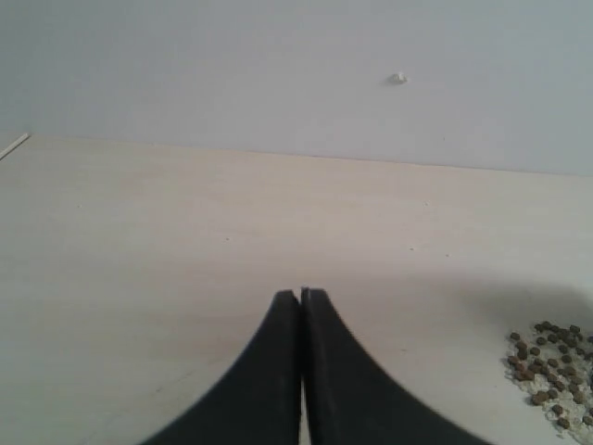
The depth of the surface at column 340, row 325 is 0.096 m.
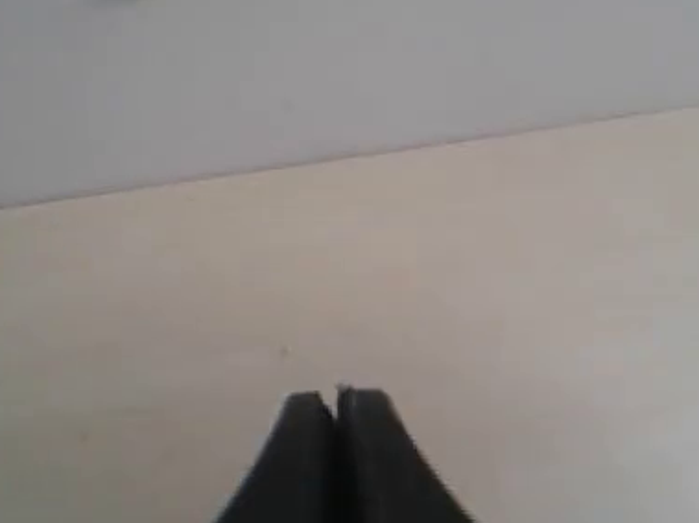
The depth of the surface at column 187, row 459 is 0.378 m.
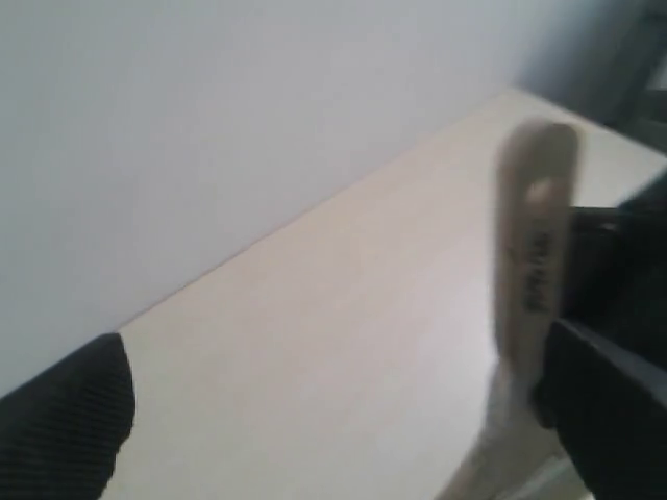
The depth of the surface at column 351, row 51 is 0.476 m.
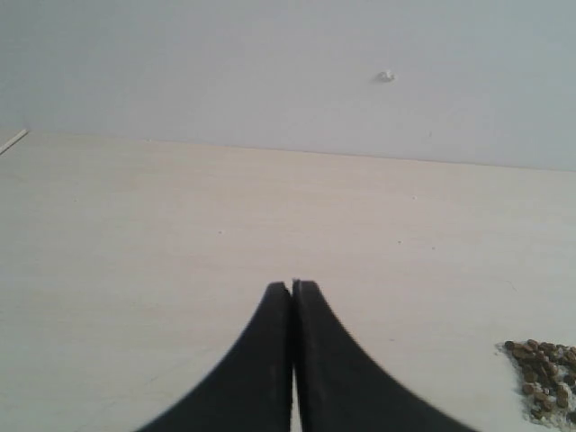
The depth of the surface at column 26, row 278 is 0.404 m.
